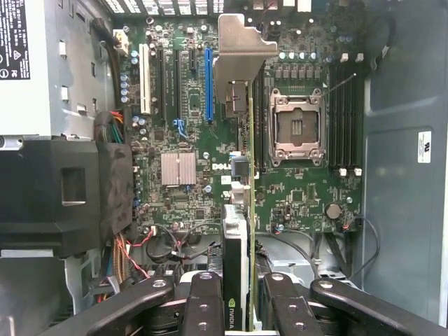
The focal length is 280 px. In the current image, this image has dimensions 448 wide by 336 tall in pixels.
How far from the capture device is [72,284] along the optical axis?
24.5 centimetres

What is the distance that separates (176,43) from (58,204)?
24.5cm

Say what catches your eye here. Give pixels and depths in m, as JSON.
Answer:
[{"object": "card", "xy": [236, 259], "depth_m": 0.119}]

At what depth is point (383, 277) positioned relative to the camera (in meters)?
0.331

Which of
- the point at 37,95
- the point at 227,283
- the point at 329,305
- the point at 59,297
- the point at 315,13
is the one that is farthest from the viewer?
the point at 315,13

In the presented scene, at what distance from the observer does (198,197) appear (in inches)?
14.57

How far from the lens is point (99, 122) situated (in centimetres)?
29.3

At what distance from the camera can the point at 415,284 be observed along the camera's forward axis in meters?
0.274

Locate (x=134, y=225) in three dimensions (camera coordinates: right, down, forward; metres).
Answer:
(-0.116, 0.070, 0.357)

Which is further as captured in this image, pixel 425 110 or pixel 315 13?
pixel 315 13

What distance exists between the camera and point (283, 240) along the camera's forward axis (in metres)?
0.345

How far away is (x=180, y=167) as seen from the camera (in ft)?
1.188

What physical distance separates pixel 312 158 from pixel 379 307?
0.979 feet

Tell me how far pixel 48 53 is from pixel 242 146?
0.753ft

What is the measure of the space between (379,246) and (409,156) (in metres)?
0.122

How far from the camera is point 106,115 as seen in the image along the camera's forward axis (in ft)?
0.990

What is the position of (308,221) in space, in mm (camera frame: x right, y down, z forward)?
(116, 69, 377)

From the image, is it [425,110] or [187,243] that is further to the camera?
[187,243]
